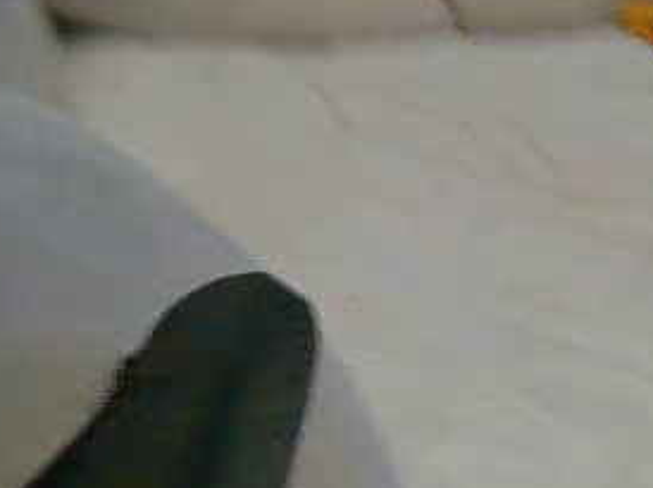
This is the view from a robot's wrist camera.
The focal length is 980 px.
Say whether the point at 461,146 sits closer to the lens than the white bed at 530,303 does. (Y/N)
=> N.
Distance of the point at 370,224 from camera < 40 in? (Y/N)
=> Y.
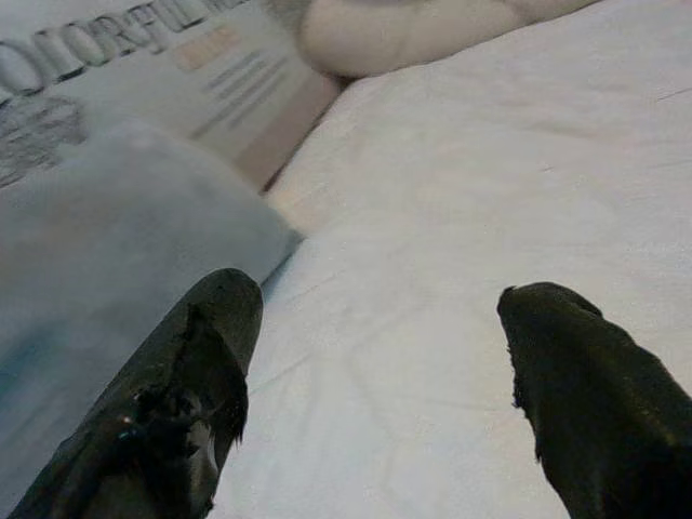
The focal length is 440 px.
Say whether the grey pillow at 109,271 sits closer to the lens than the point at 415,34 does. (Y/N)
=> Y.
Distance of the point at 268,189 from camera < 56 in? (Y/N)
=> Y.
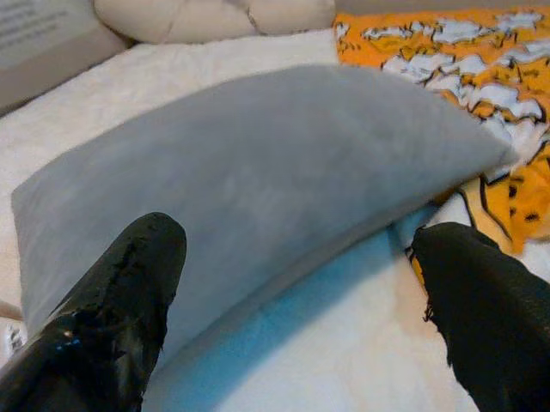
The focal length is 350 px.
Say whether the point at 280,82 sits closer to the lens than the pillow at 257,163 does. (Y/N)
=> N.
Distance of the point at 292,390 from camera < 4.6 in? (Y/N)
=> N.
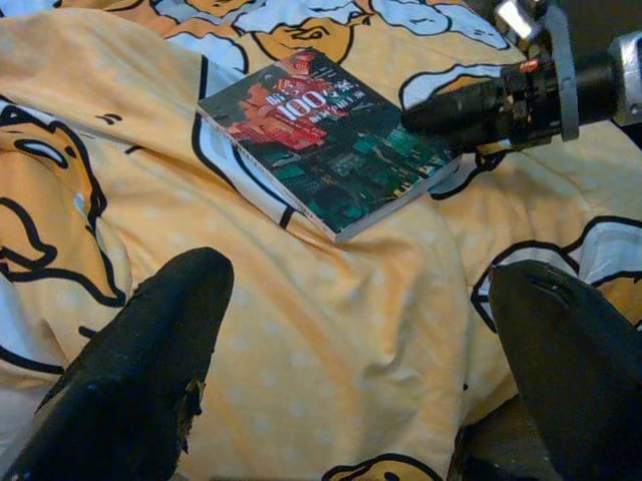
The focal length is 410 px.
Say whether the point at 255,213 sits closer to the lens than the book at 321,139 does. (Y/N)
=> Y.
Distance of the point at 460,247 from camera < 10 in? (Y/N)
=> N.
